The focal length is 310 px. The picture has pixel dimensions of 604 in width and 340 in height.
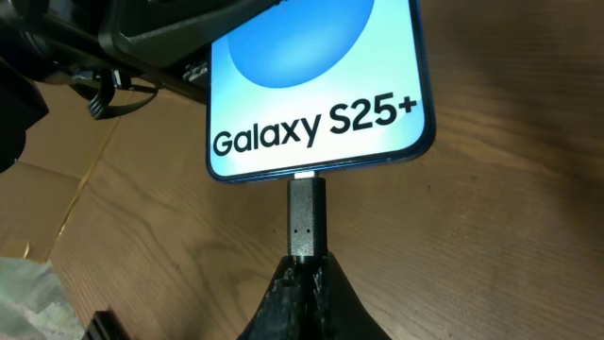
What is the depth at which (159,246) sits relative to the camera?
1.600 feet

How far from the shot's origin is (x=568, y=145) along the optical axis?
234 mm

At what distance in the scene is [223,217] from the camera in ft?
1.401

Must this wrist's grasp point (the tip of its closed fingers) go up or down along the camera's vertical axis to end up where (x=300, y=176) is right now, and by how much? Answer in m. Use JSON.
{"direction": "up", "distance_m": 0.033}

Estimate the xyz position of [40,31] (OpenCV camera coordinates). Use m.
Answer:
(-0.091, -0.048, 0.107)

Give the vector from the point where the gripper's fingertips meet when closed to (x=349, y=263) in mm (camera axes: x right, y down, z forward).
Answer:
(50, 59, 206)

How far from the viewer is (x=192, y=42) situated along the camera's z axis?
0.110 m

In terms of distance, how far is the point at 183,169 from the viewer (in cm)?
52.5

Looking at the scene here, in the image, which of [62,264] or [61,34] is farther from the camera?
[62,264]

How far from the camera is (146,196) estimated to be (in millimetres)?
563

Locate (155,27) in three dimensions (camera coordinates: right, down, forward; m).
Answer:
(-0.049, -0.048, 0.104)

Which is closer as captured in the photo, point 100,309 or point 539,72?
point 539,72

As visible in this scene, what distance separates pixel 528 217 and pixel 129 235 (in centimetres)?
58.4

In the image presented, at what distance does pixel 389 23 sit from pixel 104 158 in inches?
32.32

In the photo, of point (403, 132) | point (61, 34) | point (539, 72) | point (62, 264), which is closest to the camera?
point (403, 132)

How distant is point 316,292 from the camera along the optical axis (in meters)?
0.073

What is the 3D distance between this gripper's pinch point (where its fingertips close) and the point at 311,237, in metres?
0.017

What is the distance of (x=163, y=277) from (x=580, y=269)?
477mm

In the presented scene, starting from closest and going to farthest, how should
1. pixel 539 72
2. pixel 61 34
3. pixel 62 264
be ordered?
pixel 61 34 < pixel 539 72 < pixel 62 264

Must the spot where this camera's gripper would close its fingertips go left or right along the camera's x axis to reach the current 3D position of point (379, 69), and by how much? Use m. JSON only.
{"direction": "right", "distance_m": 0.023}

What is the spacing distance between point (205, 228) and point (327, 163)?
1.276 ft

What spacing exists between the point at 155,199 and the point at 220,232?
195 mm

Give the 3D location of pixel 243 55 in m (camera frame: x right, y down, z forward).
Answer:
(-0.019, -0.040, 0.107)

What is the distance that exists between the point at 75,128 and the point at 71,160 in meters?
0.076

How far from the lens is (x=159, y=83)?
13.3 cm

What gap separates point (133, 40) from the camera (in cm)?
10.4

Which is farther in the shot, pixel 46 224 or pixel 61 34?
pixel 46 224
